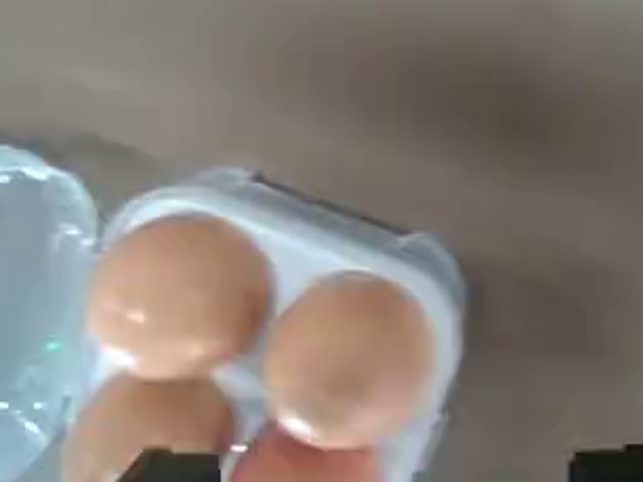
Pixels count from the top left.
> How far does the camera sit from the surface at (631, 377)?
Maybe 24.2 centimetres.
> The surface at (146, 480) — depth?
About 12.5 centimetres from the camera.
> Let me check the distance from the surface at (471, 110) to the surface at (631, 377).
~9.7 centimetres
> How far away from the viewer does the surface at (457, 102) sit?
The depth is 22.9 centimetres.
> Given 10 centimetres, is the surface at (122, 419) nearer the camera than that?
No
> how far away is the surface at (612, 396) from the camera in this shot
Maybe 24.6 centimetres.
